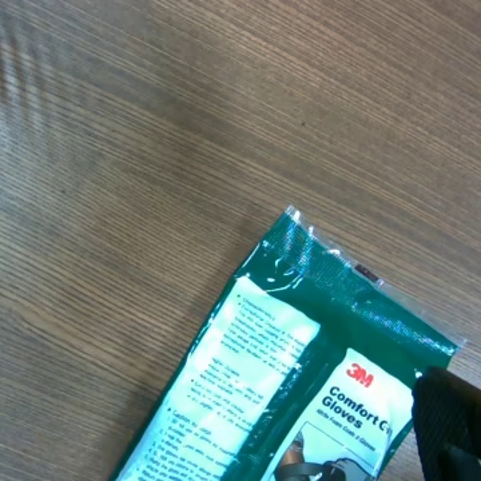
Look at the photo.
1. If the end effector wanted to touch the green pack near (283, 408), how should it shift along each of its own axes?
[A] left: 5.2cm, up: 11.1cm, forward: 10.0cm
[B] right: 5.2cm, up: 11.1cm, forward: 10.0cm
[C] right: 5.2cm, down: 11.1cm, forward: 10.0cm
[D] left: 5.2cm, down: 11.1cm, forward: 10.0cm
[C]
